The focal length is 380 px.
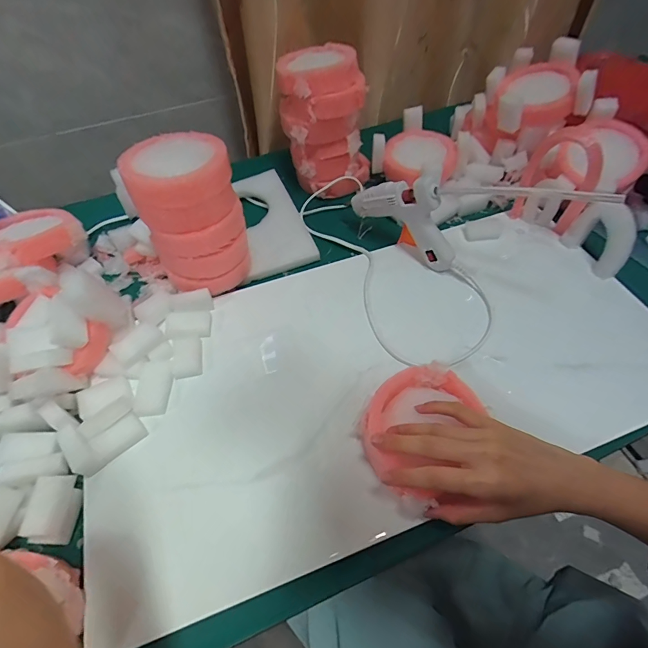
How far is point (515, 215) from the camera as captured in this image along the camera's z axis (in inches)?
20.16

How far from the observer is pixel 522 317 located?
42.7 centimetres

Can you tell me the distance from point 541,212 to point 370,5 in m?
0.401

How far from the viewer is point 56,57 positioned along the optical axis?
54.5cm

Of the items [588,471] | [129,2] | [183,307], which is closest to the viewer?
[588,471]

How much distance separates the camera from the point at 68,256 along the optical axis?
1.558ft

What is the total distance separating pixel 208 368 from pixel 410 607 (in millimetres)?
298

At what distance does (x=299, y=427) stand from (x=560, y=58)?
548mm

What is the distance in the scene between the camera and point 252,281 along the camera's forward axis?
1.569 feet

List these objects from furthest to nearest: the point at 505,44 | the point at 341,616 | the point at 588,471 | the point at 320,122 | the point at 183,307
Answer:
1. the point at 505,44
2. the point at 320,122
3. the point at 183,307
4. the point at 341,616
5. the point at 588,471

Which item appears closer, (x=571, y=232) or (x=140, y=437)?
(x=140, y=437)

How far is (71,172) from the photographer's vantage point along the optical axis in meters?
0.631

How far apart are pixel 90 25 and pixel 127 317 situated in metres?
0.436

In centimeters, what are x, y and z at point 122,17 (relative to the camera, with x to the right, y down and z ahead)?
(-28.1, -42.8, 53.5)

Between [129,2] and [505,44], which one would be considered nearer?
[129,2]

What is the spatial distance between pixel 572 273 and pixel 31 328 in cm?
58.4

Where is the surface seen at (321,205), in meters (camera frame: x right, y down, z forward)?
(-0.003, -0.170, 0.551)

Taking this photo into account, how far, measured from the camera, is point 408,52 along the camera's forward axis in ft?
2.013

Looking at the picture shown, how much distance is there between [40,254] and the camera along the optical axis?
0.442 meters

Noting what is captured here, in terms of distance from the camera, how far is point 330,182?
54.2 cm

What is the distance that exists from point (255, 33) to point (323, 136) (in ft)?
0.543

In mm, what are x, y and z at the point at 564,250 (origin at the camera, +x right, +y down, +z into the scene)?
(299, -92, 477)

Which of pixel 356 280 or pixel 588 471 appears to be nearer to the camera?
pixel 588 471
